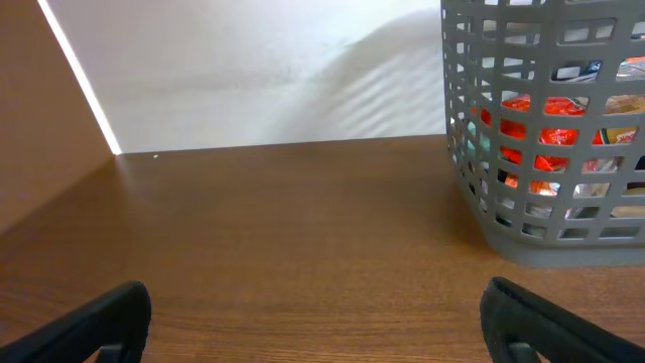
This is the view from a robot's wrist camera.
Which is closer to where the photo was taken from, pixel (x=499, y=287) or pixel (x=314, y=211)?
pixel (x=499, y=287)
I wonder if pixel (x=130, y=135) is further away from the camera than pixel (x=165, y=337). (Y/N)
Y
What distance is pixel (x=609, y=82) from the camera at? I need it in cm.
19.0 centimeters
